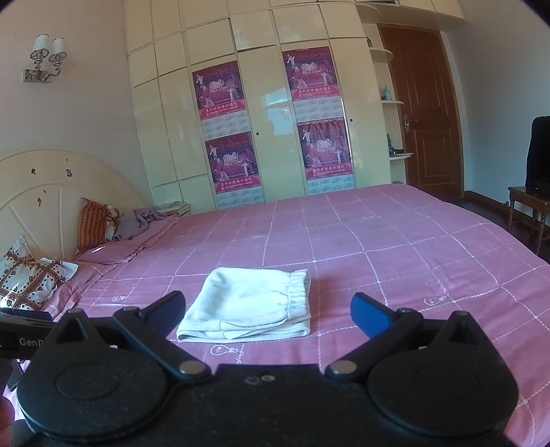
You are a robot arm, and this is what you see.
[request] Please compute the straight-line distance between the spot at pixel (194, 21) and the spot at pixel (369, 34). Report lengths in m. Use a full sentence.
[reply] The distance of the spot at pixel (194, 21) from the spot at pixel (369, 34) is about 1.68 m.
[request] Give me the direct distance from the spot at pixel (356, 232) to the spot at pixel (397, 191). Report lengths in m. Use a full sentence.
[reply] As the crow flies, the spot at pixel (356, 232) to the spot at pixel (397, 191) is 0.61 m.
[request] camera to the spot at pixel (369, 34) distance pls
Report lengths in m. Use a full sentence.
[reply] The spot at pixel (369, 34) has a depth from the camera of 1.84 m.
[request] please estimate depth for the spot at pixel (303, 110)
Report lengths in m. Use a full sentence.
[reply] The range from the camera to the spot at pixel (303, 110) is 1.83 m.
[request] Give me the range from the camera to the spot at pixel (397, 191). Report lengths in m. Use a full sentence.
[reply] From the lens, the spot at pixel (397, 191) is about 1.25 m away.
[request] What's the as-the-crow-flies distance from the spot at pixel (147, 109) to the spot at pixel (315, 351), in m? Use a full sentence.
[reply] The actual distance between the spot at pixel (147, 109) and the spot at pixel (315, 351) is close to 2.22 m.
